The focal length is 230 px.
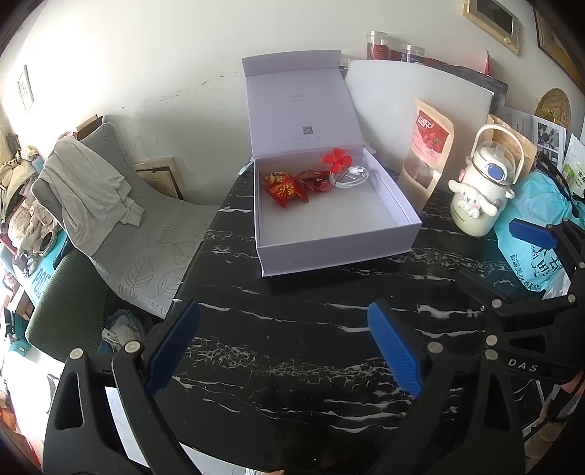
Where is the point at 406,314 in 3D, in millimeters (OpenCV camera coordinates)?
(151, 100, 238)

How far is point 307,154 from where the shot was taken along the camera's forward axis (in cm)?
40.8

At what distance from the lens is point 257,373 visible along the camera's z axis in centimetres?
21.3

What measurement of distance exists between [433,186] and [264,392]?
376mm

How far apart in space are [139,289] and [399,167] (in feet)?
2.67

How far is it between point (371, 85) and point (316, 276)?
39.9cm

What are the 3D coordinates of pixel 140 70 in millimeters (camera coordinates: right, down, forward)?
(-535, -611, 532)

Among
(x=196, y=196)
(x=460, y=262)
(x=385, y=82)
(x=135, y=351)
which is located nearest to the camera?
(x=135, y=351)

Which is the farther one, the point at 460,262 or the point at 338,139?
the point at 338,139

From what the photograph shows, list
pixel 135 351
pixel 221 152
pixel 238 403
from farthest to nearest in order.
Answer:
1. pixel 221 152
2. pixel 238 403
3. pixel 135 351

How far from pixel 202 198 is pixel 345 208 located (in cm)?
77.6

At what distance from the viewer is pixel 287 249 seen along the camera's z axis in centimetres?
26.4

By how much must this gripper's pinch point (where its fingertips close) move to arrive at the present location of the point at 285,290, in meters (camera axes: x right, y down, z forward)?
(0.001, 0.037, 0.152)

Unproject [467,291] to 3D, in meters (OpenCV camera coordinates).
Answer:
(0.130, 0.041, 0.117)

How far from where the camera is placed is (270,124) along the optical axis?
0.41 metres

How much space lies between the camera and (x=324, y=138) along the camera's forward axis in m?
0.40

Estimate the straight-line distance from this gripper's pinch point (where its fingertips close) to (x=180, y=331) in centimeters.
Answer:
6.5

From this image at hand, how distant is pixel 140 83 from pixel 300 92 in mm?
664

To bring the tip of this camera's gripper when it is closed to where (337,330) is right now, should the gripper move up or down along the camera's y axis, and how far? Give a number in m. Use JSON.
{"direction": "down", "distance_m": 0.076}

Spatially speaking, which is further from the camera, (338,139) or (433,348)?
(338,139)

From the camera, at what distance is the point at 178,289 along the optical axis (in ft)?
0.97

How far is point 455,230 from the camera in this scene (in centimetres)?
31.6

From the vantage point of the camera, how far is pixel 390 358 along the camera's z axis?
79 mm

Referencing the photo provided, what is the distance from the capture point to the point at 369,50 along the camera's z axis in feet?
1.30

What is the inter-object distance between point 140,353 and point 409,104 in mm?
488

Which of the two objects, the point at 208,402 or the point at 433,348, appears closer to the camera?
the point at 433,348

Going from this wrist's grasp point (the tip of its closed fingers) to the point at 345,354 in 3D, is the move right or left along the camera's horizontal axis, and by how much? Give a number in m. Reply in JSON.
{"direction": "right", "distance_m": 0.068}
